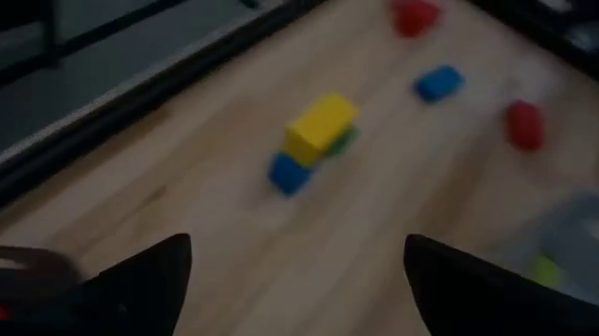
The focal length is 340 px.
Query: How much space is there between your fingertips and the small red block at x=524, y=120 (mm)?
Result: ~408mm
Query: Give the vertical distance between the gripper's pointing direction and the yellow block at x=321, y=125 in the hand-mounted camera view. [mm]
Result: 14mm up
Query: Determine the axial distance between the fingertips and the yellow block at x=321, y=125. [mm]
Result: ~168mm
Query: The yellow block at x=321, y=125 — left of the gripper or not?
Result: no
